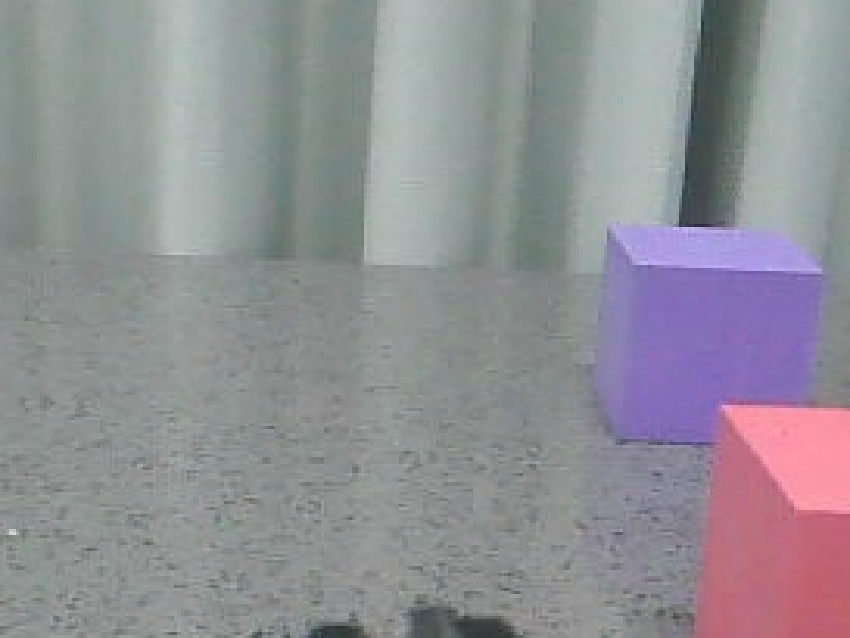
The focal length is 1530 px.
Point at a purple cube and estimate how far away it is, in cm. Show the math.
Pixel: (705, 306)
Opposite edges: (700, 444), (717, 230)
Apparent size = √((717 − 700)² + (444 − 230)²) = 215 px
True size ≈ 7.2 cm
Depth = focal length × true size ÷ apparent size = 1530 × 7.2 ÷ 215 = 51.2 cm
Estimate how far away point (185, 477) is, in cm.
44.4
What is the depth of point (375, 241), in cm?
69.5
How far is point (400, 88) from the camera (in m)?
0.670
